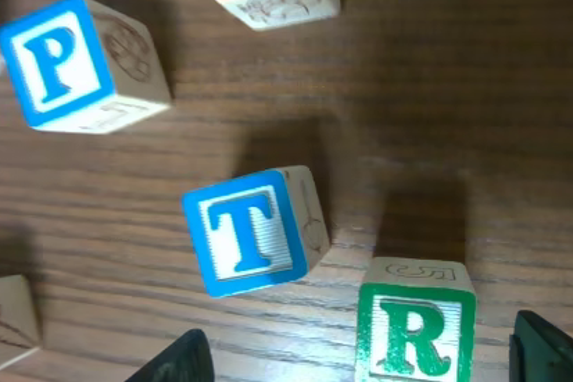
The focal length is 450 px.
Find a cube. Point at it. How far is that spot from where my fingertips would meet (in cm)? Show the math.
Where the fingertips would meet: pixel (348, 362), depth ≈ 9.5 cm
Cube: pixel (86, 75), depth ≈ 12.4 cm
Forward = object depth − fingertip depth = 12.4 − 9.5 = 2.9 cm
Right of the fingertips ≈ -7.3 cm
Down from the fingertips ≈ -6.8 cm
Distance = √(forward² + right² + down²) = √(2.9² + (-7.3)² + (-6.8)²) = 10.4 cm
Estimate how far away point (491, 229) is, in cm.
14.0
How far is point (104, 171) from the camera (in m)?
0.159
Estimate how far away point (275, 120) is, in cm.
14.8
